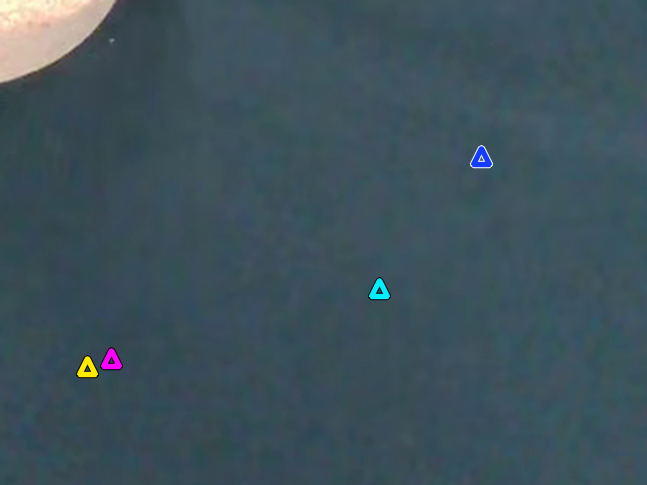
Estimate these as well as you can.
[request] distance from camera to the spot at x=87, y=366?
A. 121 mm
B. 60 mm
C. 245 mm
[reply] C
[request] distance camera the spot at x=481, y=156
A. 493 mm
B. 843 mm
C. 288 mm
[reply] C
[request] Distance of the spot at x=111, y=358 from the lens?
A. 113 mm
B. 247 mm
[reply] B
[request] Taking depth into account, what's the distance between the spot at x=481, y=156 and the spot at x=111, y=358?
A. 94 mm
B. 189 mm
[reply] A
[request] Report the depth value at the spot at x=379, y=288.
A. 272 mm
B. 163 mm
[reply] A
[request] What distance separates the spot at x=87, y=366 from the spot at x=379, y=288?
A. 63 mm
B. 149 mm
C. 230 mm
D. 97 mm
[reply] A
